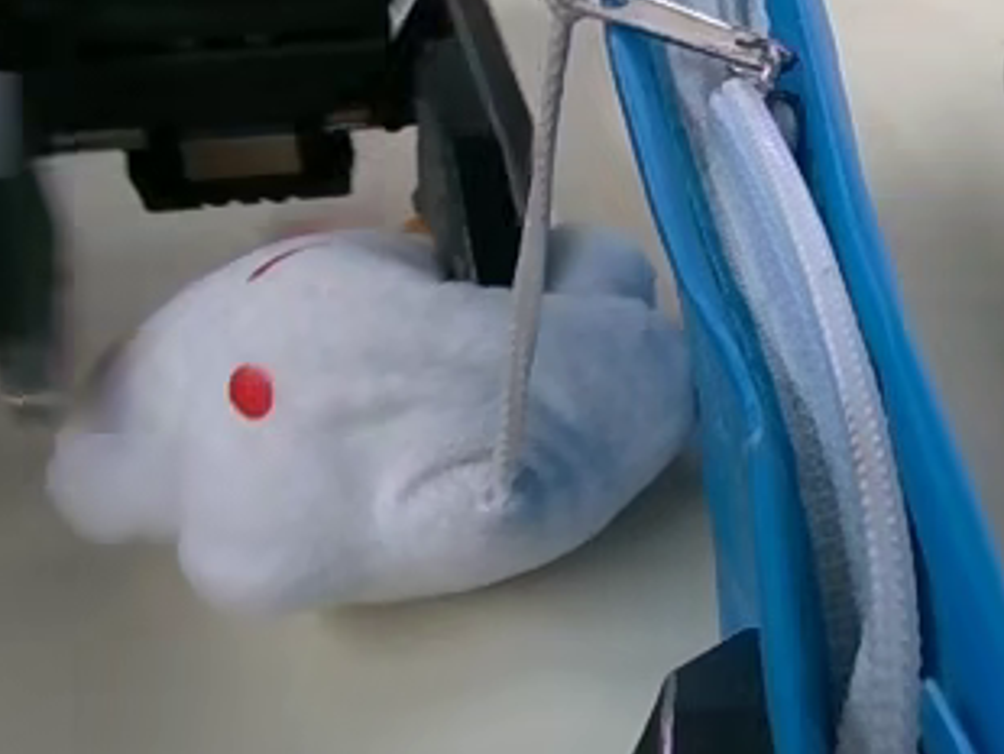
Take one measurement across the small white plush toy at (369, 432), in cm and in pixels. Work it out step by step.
Actual size ~ 4.9 cm
Edge pixels: (351, 235), (385, 599)
Apparent size = sqrt((385 - 351)**2 + (599 - 235)**2) = 366 px
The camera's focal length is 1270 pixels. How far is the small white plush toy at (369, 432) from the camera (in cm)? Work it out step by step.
Depth = focal length * actual size / apparent size = 1270 * 4.9 / 366 = 17.0 cm
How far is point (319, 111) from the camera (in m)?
0.207
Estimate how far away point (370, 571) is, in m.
0.165
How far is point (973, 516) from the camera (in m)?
0.072
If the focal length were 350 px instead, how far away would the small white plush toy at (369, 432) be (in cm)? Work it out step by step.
Depth = focal length * actual size / apparent size = 350 * 4.9 / 366 = 4.7 cm
